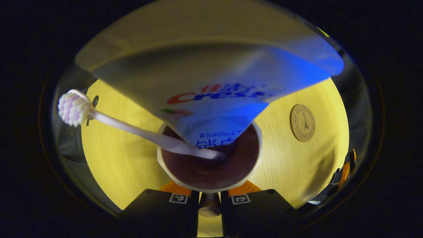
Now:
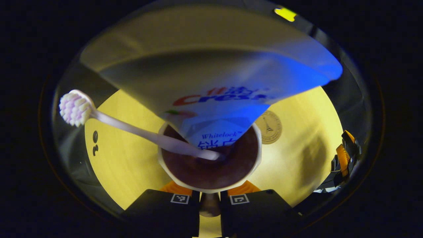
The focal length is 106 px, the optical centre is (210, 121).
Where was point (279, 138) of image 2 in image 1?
[310, 138]
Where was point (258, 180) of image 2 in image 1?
[285, 181]
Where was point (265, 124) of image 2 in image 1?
[303, 120]
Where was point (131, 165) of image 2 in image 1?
[130, 142]
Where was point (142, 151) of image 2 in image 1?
[151, 125]
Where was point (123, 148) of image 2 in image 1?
[125, 118]
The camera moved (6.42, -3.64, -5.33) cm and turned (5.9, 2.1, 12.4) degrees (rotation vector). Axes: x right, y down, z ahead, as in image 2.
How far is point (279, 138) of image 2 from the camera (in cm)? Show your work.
Same point in image 1: (310, 138)
Lens distortion: too large to triangulate
Depth ≈ 21.5 cm
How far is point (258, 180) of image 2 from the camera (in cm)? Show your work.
Same point in image 1: (285, 181)
Lens distortion: too large to triangulate
Depth ≈ 18.4 cm
